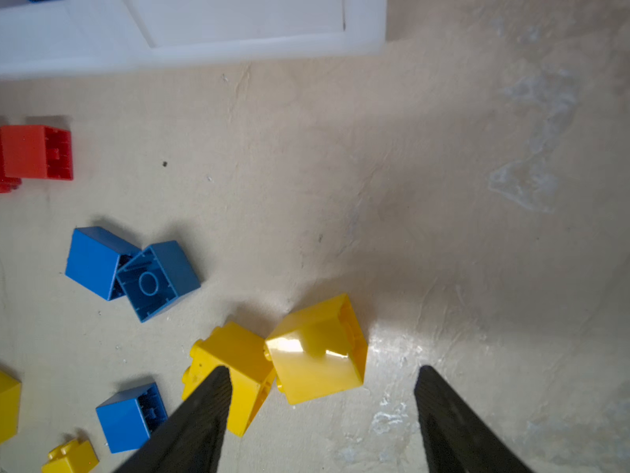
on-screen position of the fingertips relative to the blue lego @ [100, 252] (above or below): below
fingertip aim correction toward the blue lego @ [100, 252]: left: 13.7 centimeters, then up: 0.3 centimeters
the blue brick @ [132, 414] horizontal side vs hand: left
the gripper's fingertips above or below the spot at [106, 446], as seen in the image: above
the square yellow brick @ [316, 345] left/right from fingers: left: 0.2 centimeters
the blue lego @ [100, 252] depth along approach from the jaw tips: 8.3 centimeters
